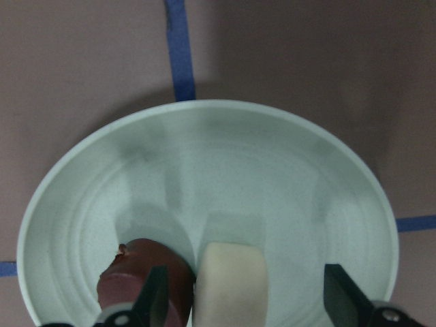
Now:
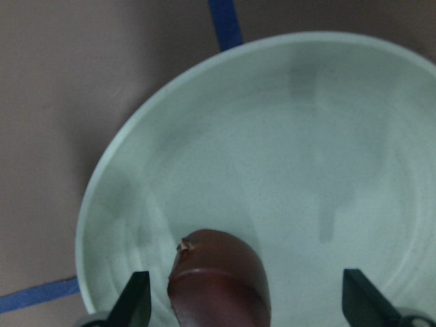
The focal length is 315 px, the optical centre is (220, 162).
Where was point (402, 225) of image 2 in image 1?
[318, 270]
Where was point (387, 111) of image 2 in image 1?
[312, 171]
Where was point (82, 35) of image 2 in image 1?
[56, 62]
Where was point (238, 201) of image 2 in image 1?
[173, 223]
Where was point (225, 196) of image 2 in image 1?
[162, 217]
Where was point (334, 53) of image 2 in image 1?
[263, 119]
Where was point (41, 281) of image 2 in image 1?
out of view
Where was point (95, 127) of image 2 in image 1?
[57, 139]
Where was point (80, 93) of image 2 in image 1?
[47, 109]
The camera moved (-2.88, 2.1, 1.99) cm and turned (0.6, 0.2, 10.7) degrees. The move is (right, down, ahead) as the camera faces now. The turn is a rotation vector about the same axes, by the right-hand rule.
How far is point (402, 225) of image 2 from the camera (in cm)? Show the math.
Match in image 1: (318, 270)
Lens distortion: small
Corrected for the turn = (318, 270) rotated by (-0.6, -0.2, -10.7) degrees = (336, 254)
Parallax in x = 336 - 402 = -66 px
Pixels from centre = 336 - 220 = 116 px
Depth = (focal length × move right - pixels from centre × move ahead) / parallax = (315 × (-2.88) - 116 × 1.99) / (-66) = (-907.2 - 230.84) / (-66) = -1138.04 / (-66) = 17.2 cm
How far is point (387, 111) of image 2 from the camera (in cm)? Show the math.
Match in image 1: (312, 171)
Lens distortion: small
Corrected for the turn = (312, 171) rotated by (-0.6, -0.2, -10.7) degrees = (311, 157)
Parallax in x = 311 - 387 = -76 px
Pixels from centre = 311 - 220 = 91 px
Depth = (focal length × move right - pixels from centre × move ahead) / parallax = (315 × (-2.88) - 91 × 1.99) / (-76) = (-907.2 - 181.09) / (-76) = -1088.29 / (-76) = 14.3 cm
